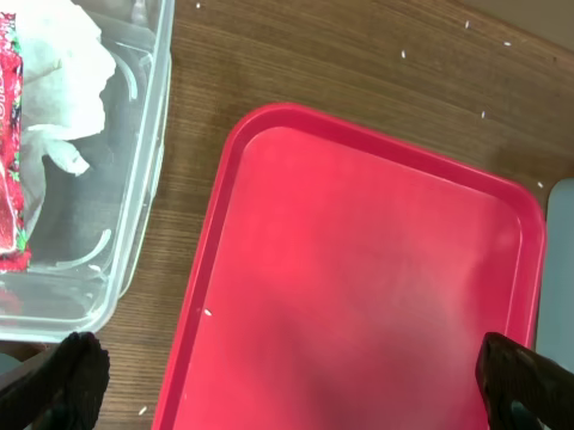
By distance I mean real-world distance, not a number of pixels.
### What is the direct line distance between the point at (124, 243) and the point at (34, 268)?
Just about 5.5 centimeters.

### Of the point at (34, 268) and the point at (549, 373), which has the smaller depth?
Closer: the point at (549, 373)

### Where along the depth axis is the point at (124, 243), counting from the camera?
Maybe 26.1 centimeters.

### distance from camera to the point at (200, 90)?
28.4 centimeters from the camera.

### Determine whether the point at (55, 83) or the point at (488, 20) is closer to the camera.
The point at (55, 83) is in front.

